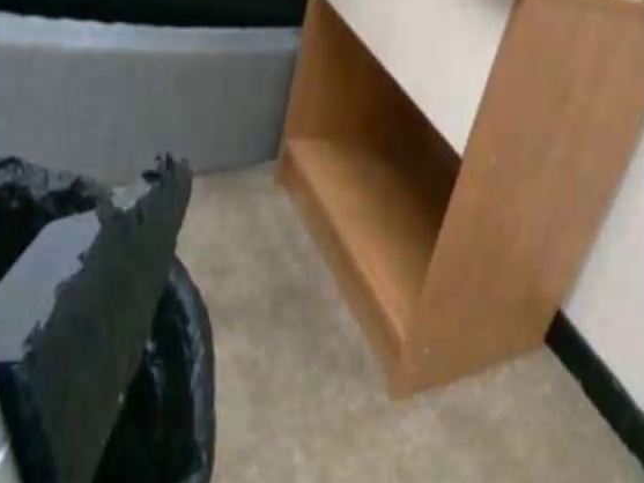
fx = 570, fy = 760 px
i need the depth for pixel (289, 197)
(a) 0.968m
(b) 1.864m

a

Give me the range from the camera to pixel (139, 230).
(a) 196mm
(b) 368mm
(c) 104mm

c

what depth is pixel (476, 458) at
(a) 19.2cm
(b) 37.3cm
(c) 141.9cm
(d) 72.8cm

d

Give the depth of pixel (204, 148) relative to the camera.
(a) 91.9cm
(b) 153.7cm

a

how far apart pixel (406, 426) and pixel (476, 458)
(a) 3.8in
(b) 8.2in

a

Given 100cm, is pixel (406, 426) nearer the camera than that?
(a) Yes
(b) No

a

